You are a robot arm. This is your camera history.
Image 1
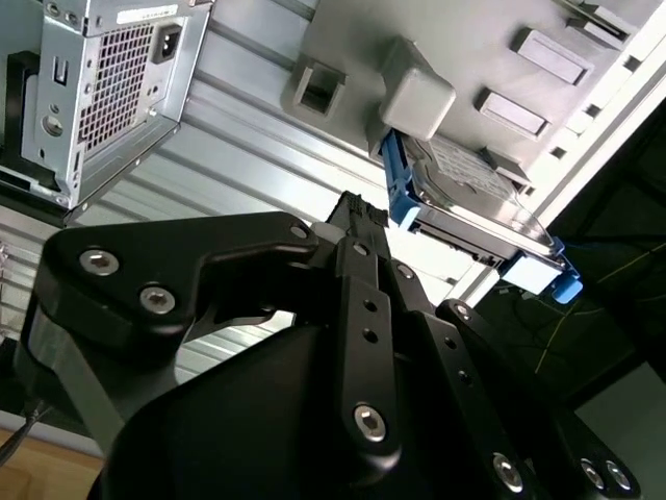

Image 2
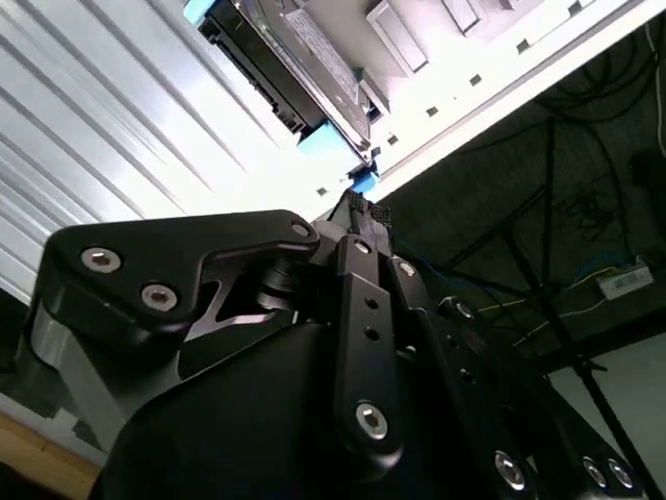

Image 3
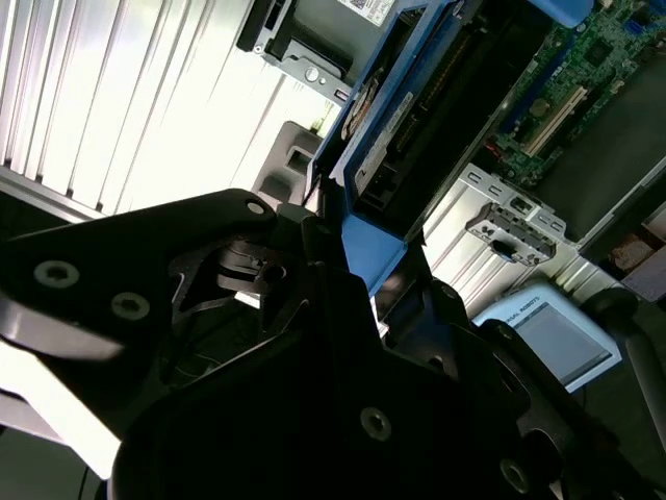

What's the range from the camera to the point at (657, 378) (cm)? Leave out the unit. 52.9
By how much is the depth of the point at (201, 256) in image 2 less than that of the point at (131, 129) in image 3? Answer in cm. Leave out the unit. 41.1
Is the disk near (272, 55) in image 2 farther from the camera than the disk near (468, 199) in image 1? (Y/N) N.
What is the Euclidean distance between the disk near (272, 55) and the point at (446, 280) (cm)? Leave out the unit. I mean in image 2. 133.4
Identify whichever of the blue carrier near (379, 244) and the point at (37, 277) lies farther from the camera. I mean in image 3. blue carrier near (379, 244)
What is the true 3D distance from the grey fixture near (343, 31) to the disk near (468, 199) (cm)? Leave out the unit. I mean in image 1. 16.5
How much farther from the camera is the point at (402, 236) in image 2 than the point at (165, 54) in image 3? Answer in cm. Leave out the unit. 90.6
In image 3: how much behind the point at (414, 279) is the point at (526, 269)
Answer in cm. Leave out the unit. 45.3
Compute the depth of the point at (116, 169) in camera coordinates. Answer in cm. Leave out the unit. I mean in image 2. 38.7
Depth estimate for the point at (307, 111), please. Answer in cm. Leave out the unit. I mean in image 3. 48.2
